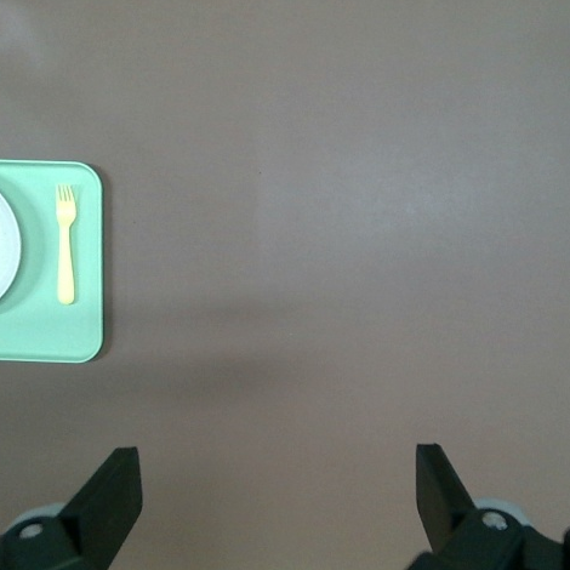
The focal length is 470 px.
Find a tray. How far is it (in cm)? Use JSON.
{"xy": [28, 328], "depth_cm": 62.8}
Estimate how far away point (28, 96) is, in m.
0.608
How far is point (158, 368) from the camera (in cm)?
63.6
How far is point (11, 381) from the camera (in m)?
0.640
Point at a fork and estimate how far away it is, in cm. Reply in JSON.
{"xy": [66, 200], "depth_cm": 61.3}
